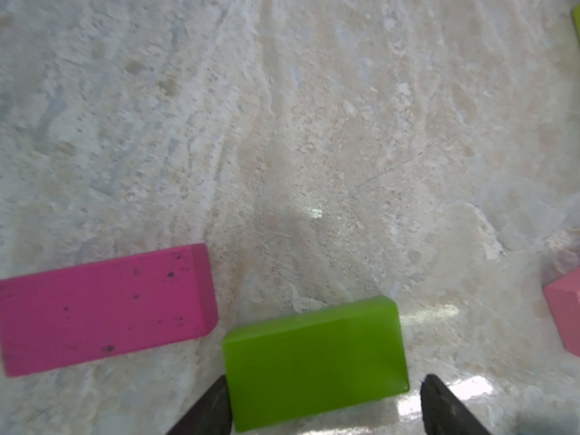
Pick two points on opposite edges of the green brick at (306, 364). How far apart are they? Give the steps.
True size ≈ 5.9 cm
Opposite edges: (227, 381), (402, 344)
Size in the image = √((402 - 227)² + (381 - 344)²) = 179 px
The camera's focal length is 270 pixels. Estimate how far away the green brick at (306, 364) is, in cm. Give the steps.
Depth = focal length · true size / size in the image = 270 · 5.9 / 179 = 8.9 cm
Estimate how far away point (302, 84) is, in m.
0.107
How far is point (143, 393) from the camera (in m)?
0.099
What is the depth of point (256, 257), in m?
0.104
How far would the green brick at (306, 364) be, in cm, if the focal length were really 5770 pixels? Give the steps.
Depth = focal length · true size / size in the image = 5770 · 5.9 / 179 = 190.2 cm
